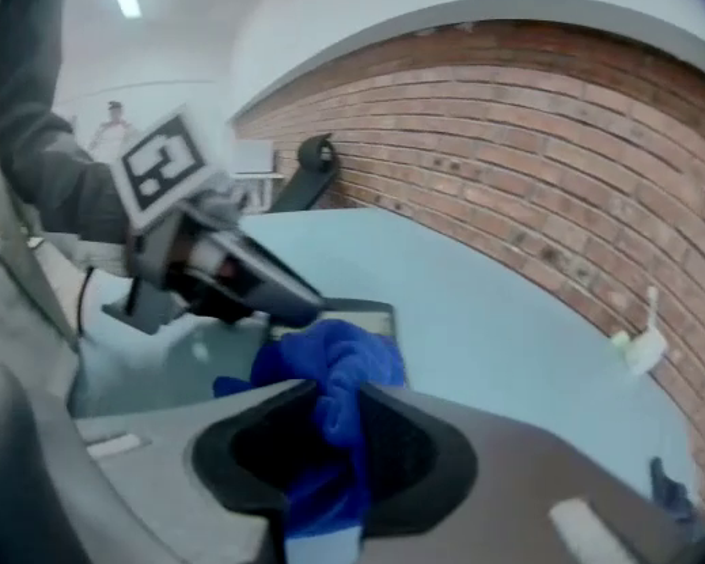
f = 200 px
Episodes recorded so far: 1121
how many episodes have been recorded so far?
1121 episodes have been recorded so far.
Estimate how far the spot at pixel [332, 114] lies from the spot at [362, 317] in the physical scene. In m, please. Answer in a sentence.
The spot at [362, 317] and the spot at pixel [332, 114] sit about 1.138 meters from each other.
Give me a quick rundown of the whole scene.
A gripper with black fingers is holding something soft and blue over a pale blue work surface, with a second gripper carrying a square black-and-white marker reaching in from the left. A brick wall runs along the right side, and a person is standing in the bright background at the left.
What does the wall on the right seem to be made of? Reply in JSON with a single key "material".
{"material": "brick"}
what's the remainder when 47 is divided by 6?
It's 5.
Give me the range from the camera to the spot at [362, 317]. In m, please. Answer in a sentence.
In camera coordinates, the spot at [362, 317] has a depth of 0.187 meters.
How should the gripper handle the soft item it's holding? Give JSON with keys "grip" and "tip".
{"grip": "light but firm pinch", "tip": "lift it clear of the surface before moving so it doesn't drag or snag"}
